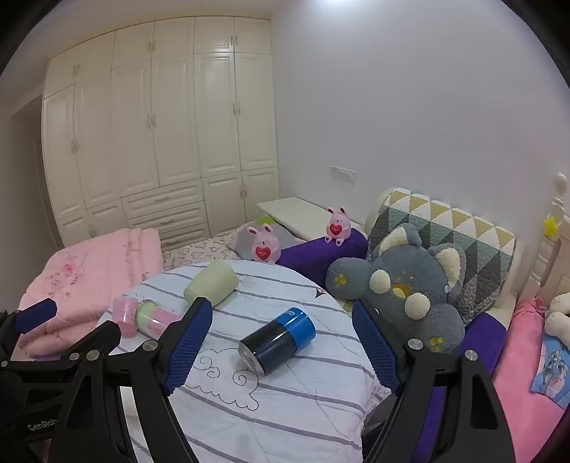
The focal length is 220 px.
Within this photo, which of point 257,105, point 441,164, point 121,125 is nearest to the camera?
point 441,164

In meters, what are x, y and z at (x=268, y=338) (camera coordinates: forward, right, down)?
(0.293, -0.019, 0.134)

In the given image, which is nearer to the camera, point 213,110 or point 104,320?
point 104,320

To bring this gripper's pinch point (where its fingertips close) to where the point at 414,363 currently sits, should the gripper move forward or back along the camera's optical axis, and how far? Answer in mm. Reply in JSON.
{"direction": "back", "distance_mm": 68}

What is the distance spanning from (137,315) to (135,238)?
119.0 centimetres

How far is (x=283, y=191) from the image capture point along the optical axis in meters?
2.203

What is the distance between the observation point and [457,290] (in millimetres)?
551

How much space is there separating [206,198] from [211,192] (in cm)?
7.2

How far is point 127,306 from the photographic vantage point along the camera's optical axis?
349 mm

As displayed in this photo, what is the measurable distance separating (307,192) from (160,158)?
1345mm

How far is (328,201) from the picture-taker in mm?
1628

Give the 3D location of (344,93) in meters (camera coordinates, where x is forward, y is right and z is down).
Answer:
(1.131, 0.408, -0.971)

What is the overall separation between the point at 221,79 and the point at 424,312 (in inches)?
88.34

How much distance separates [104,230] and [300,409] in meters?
2.162

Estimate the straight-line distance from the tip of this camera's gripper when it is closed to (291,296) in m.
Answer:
0.335

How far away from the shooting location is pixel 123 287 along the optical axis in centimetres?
78.2

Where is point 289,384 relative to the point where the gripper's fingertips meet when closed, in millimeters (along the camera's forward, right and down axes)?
(144, 11, 168)

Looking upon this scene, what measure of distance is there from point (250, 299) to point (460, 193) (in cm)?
96.5

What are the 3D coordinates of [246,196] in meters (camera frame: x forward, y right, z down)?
(2.155, -0.349, -0.481)

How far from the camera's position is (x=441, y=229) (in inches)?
27.34

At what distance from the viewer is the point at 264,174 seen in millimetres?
2158

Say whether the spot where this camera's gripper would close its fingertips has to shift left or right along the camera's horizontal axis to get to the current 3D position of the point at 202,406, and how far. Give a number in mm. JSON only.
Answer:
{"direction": "left", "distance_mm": 113}

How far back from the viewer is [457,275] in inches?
21.96

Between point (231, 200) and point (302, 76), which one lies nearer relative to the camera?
point (302, 76)

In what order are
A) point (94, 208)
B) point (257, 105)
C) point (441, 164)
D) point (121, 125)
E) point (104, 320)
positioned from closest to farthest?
point (104, 320) < point (441, 164) < point (121, 125) < point (94, 208) < point (257, 105)

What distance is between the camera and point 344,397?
24.4 centimetres

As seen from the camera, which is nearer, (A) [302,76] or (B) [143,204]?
(A) [302,76]
